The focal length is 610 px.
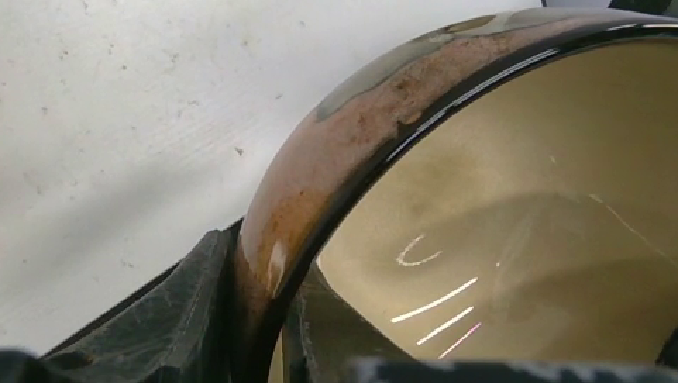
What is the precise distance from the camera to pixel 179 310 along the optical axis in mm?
93

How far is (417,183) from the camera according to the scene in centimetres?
16.5

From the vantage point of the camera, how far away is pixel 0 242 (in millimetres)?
271

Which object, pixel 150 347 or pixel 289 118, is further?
pixel 289 118

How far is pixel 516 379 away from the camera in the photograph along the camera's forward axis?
0.113 feet

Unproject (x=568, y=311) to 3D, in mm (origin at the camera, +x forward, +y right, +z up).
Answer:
(181, 65, -34)

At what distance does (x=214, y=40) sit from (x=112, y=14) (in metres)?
0.068

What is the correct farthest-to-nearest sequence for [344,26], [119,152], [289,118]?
[344,26], [289,118], [119,152]

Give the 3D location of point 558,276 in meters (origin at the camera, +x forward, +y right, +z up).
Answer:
(0.180, 0.062, -0.024)

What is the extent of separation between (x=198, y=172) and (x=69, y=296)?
0.331 ft

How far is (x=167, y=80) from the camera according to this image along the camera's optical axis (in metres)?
0.339

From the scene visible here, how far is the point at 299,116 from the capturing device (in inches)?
16.39

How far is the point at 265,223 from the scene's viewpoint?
0.351 ft

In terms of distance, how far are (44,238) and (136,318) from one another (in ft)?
0.748

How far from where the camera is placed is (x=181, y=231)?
1.133ft

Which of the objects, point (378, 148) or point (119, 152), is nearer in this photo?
point (378, 148)

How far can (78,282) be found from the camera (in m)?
0.300

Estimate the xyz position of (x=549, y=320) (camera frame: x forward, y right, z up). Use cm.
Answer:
(18.3, 6.0, -3.7)

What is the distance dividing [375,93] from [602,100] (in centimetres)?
7.1

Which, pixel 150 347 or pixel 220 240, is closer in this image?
pixel 150 347

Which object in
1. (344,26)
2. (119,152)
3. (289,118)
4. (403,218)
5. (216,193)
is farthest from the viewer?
(344,26)

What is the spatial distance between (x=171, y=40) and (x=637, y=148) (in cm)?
26.1
